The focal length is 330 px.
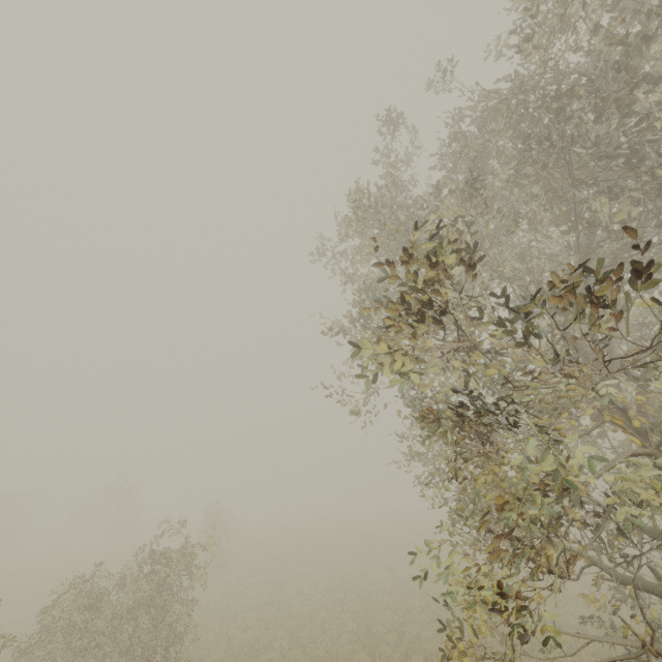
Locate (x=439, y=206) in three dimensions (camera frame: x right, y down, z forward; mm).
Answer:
(2202, -2539, 6742)

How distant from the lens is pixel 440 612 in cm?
1396

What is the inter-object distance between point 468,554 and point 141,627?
9.18m

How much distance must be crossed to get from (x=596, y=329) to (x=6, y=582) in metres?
34.7

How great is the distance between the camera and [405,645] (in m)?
11.3

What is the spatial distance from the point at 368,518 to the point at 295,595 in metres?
24.3

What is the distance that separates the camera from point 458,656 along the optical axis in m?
4.72

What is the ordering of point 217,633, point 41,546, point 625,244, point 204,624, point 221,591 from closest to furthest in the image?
point 625,244
point 217,633
point 204,624
point 221,591
point 41,546

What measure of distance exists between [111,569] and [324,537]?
54.7 ft

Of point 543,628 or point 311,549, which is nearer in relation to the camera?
point 543,628

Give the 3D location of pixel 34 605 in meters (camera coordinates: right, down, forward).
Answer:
(-15.18, 14.07, 16.95)

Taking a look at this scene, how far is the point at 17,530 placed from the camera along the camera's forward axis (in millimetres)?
30609

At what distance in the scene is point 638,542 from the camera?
4.25 m

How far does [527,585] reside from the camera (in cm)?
306

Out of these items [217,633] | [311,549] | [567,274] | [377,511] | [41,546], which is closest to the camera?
[567,274]

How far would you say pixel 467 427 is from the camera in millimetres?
3844

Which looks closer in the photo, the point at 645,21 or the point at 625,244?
the point at 645,21

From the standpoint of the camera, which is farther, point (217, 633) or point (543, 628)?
point (217, 633)

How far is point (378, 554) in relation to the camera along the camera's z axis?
24.3 m

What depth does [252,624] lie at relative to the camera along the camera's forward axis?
13680mm
